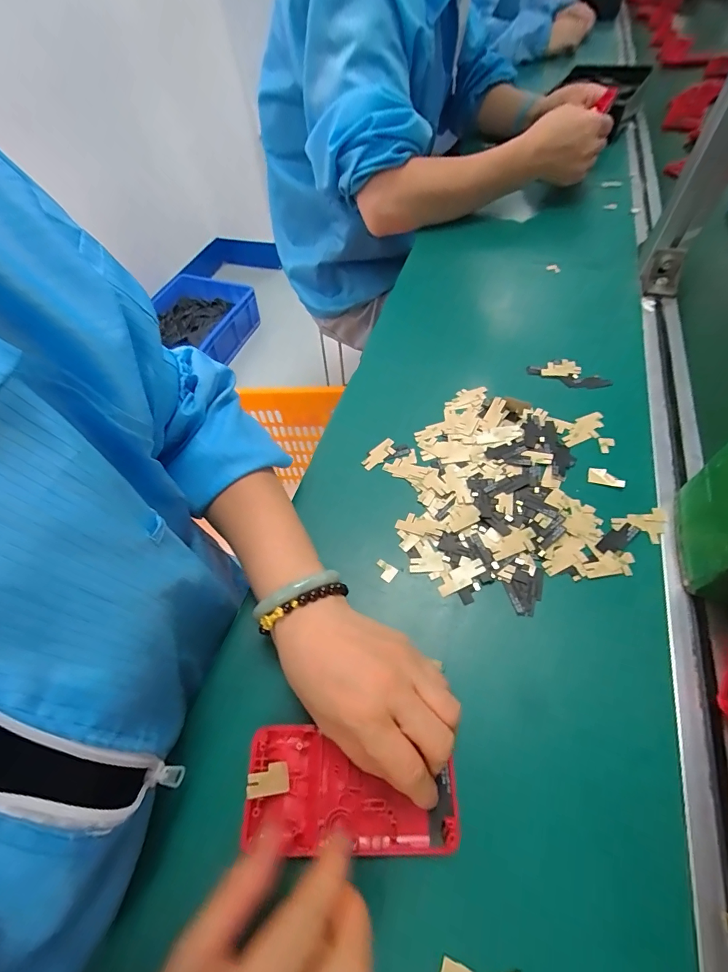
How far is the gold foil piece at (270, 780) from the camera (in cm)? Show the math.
Edges: (247, 782), (289, 782)
True size ~ 2.5 cm
Size in the image = 289 - 247 = 42 px
Focal length ~ 410 px
Depth = focal length * true size / size in the image = 410 * 2.5 / 42 = 24.4 cm
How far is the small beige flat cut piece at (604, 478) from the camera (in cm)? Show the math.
Edges: (587, 474), (625, 482)
True size ~ 3.4 cm
Size in the image = sqrt((625 - 587)**2 + (482 - 474)**2) = 39 px
Depth = focal length * true size / size in the image = 410 * 3.4 / 39 = 35.7 cm
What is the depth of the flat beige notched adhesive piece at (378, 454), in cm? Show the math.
Edges: (362, 466), (394, 442)
True size ~ 3.8 cm
Size in the image = sqrt((394 - 362)**2 + (466 - 442)**2) = 40 px
Depth = focal length * true size / size in the image = 410 * 3.8 / 40 = 39.0 cm
